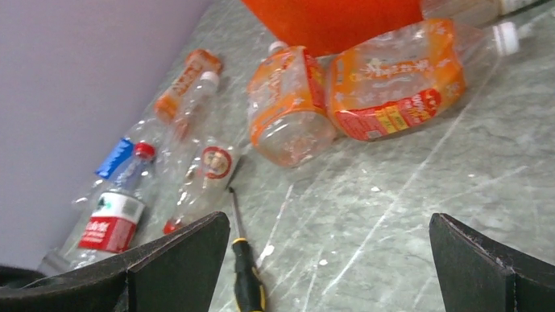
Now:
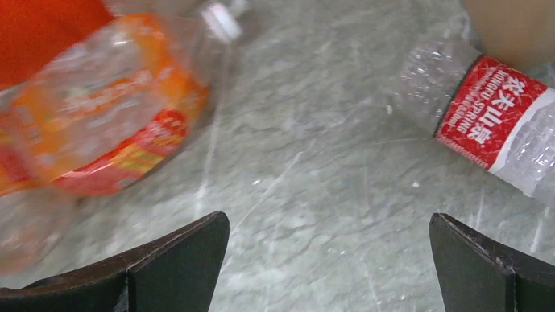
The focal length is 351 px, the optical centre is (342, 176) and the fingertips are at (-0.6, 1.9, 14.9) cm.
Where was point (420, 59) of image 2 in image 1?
out of view
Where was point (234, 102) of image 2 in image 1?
[481, 106]
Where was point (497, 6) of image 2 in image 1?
out of view
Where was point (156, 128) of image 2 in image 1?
[417, 100]
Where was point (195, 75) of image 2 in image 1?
[464, 71]
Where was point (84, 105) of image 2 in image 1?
[375, 71]
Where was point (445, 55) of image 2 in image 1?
out of view
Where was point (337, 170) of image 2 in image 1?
out of view
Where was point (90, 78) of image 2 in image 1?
[387, 55]
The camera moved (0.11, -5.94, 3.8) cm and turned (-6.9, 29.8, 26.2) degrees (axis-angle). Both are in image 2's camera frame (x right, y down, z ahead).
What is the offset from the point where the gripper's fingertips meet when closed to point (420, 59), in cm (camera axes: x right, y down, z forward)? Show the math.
Same point in image 1: out of view, so can't triangulate
Depth ~ 25.2 cm
Right of the camera = (x - centre x) * depth / focal length = (420 - 342) * 25.2 / 351 = 5.6 cm
Down from the camera = (y - centre y) * depth / focal length = (59 - 176) * 25.2 / 351 = -8.4 cm
Offset = (right, down, depth) - fingertips = (5.6, -8.4, 25.2) - (-0.6, 1.9, 14.9) = (6.2, -10.3, 10.3) cm
Between the fingers? no
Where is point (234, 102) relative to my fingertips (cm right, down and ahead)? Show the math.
Same point in image 1: (481, 106)
Lens distortion: small
With the camera's turn undone = (481, 106) rotated by (6.9, -29.8, -26.2) degrees = (244, 52)
Parallax in y = 52 - 102 = -50 px
Pixels from centre = 52 - 176 = -124 px
Depth = (focal length * move down - pixels from centre * move ahead) / parallax = (351 * (-5.94) - (-124) * 3.8) / (-50) = (-2084.94 - (-471.2)) / (-50) = -1613.74 / (-50) = 32.3 cm
Right of the camera = (x - centre x) * depth / focal length = (234 - 342) * 32.3 / 351 = -9.9 cm
Down from the camera = (y - centre y) * depth / focal length = (102 - 176) * 32.3 / 351 = -6.8 cm
Offset = (right, down, depth) - fingertips = (-9.9, -6.8, 32.3) - (-0.6, 1.9, 14.9) = (-9.3, -8.7, 17.4) cm
Between the fingers? no
